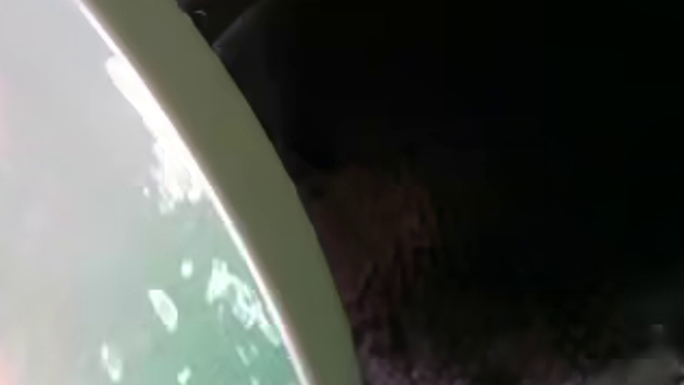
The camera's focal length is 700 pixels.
> between the wet tray at pixel x=635, y=230 and the surface at x=451, y=297 which is further from camera
Probably the surface at x=451, y=297.
> between the surface at x=609, y=243 and the surface at x=440, y=306 which is further from camera
Probably the surface at x=440, y=306.
> between the surface at x=343, y=78 and the surface at x=518, y=323 which is further from camera
Probably the surface at x=343, y=78.
> between the surface at x=488, y=245 and the surface at x=338, y=44 which is further from camera
Probably the surface at x=338, y=44.
